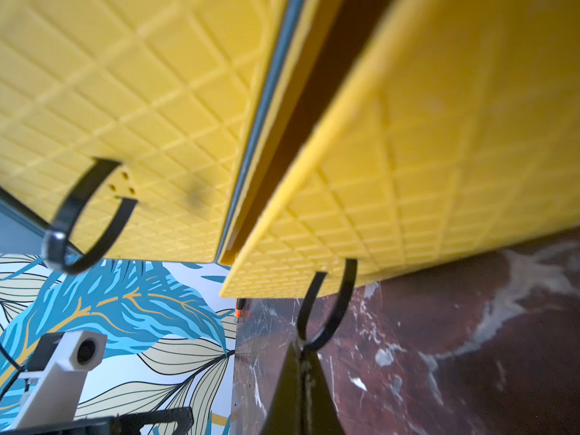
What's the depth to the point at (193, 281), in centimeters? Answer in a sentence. The point at (193, 281) sits 63 centimeters from the camera.
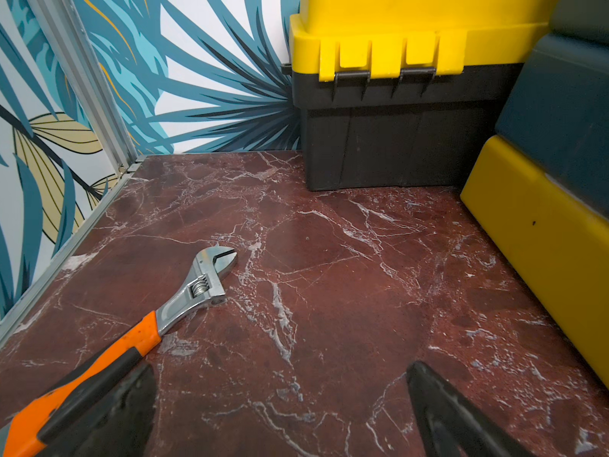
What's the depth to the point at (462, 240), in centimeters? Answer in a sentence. The point at (462, 240) sits 28 centimeters from the camera.
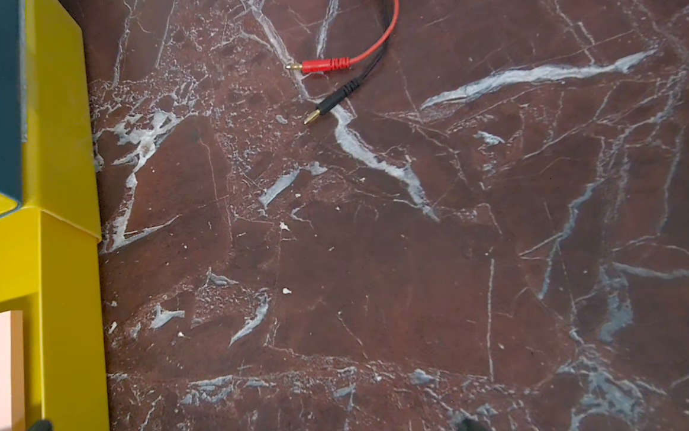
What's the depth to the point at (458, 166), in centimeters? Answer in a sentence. The point at (458, 166) sits 27 centimeters from the camera.
